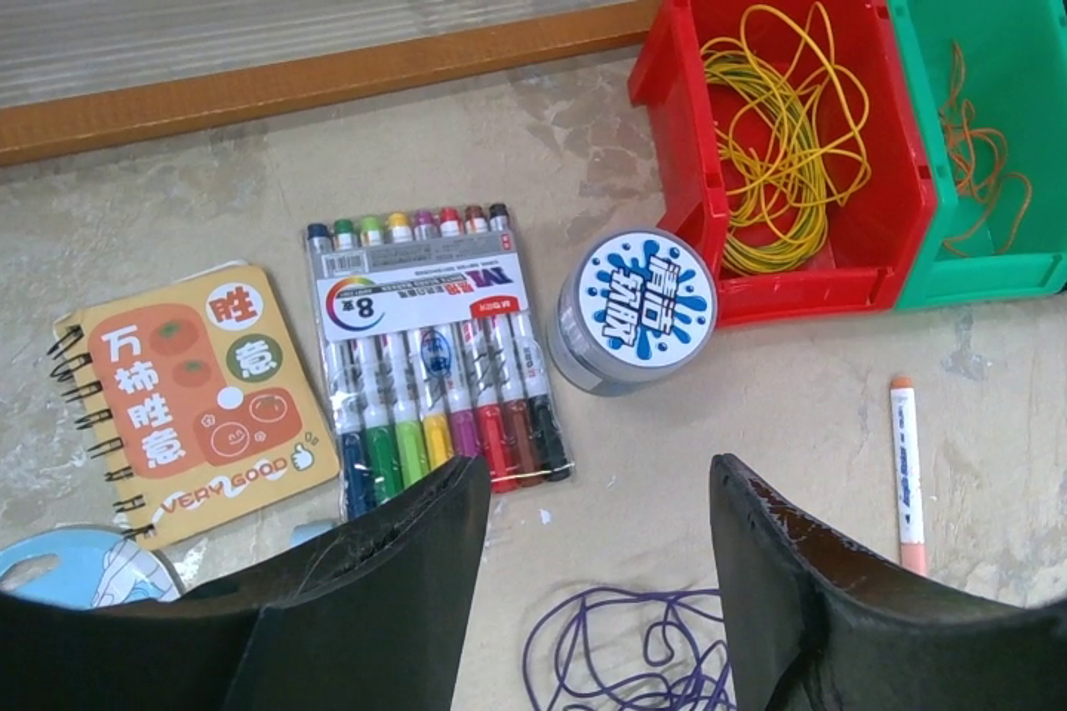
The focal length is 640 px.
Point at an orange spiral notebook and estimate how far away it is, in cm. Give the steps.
Pixel: (178, 366)
Edges: (146, 293), (236, 517)
Apparent span = √((236 - 146)² + (517 - 293)²) = 241 px
Physical span ≈ 10.4 cm
Distance from the camera = focal length · physical span / apparent span = 640 · 10.4 / 241 = 27.6 cm
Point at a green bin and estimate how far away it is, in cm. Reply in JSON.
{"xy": [1029, 95], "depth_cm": 37.3}
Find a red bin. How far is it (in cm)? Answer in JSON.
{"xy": [849, 280], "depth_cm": 32.6}
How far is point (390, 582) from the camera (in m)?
0.086
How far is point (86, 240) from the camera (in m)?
0.277
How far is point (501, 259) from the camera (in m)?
0.310
